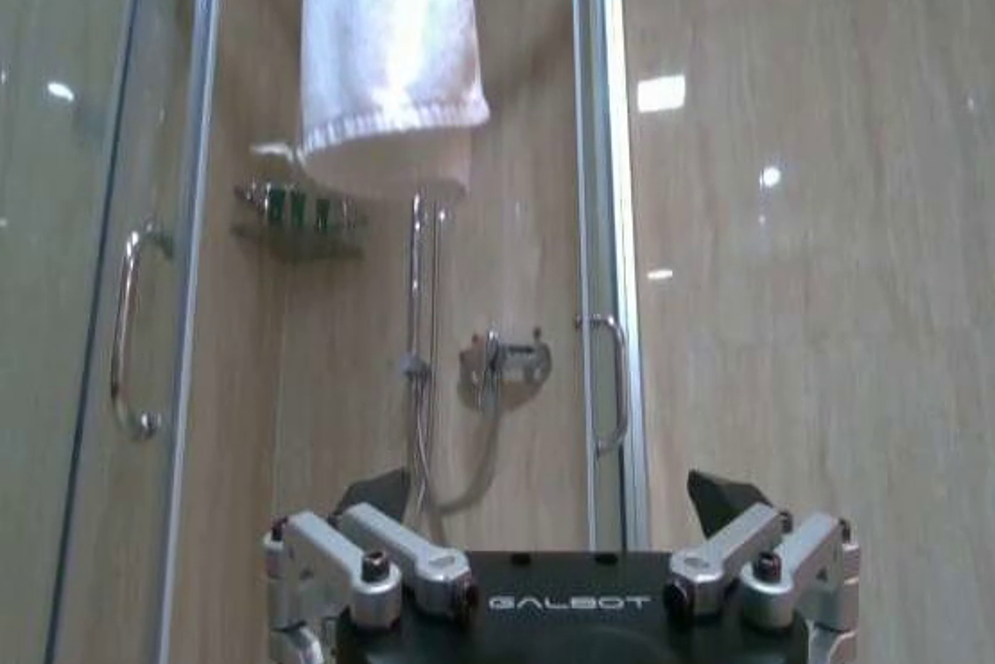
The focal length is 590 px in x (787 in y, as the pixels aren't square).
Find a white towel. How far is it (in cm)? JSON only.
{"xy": [389, 60], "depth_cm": 51.2}
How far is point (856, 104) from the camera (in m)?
1.220
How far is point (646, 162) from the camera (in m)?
1.305
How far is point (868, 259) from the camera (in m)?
1.164
